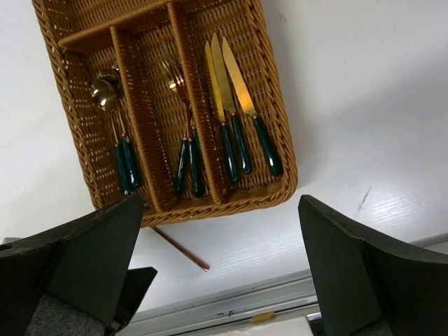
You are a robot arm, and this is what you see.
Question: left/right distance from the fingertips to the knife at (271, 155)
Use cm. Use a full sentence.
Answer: Measured sideways from the fingers, the position of the knife at (271, 155) is 5.9 centimetres right.

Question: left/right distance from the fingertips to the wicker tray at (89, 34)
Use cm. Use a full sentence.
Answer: Measured sideways from the fingers, the position of the wicker tray at (89, 34) is 18.1 centimetres left.

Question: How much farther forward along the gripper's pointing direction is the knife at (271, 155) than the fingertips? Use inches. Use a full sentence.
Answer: The knife at (271, 155) lies ahead of the gripper tips, along the gripper axis, by 6.4 inches.

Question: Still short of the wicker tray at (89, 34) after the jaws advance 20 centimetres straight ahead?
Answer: Yes.

